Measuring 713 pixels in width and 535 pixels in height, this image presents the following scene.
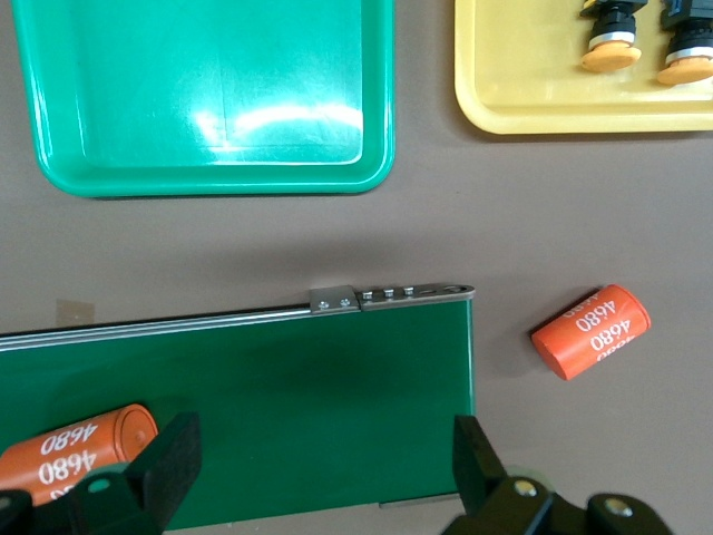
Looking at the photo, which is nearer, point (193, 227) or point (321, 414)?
point (321, 414)

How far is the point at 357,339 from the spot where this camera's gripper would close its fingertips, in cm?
13.2

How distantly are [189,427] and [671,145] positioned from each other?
0.415m

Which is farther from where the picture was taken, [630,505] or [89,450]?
[89,450]

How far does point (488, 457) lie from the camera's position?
0.393ft

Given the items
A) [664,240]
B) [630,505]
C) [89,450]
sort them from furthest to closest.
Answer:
[664,240], [89,450], [630,505]

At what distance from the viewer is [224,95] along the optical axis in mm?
323

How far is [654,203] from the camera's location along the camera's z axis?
367 mm

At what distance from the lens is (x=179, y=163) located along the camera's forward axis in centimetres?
32.9

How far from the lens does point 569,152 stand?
13.87 inches

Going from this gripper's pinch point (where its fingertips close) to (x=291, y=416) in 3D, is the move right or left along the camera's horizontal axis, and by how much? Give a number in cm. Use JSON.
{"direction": "left", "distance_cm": 3.7}

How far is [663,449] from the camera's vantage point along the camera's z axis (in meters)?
0.415

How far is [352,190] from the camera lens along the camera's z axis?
0.322 metres

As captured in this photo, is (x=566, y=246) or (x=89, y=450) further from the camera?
(x=566, y=246)

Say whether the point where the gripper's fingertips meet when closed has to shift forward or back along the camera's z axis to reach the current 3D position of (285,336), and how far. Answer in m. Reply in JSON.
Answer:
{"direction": "forward", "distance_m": 0.126}

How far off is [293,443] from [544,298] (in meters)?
0.242

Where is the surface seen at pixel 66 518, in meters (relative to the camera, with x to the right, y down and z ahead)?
(-0.067, 0.057, 0.098)

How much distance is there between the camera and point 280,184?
1.033ft

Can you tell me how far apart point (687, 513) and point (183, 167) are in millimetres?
576

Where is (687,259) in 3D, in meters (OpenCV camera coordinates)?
(0.292, -0.009, 0.380)

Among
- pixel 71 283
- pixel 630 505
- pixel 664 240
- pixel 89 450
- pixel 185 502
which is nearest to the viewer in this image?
pixel 630 505

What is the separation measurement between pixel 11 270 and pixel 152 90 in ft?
0.590

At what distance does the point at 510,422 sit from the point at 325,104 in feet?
1.061

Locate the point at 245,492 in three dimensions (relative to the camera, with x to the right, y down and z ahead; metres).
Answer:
(-0.082, 0.161, 0.309)

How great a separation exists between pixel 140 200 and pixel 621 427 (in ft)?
1.552

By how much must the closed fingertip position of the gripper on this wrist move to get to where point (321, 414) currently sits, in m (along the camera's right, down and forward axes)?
(-0.016, 0.042, 0.140)

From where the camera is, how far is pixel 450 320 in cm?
30.1
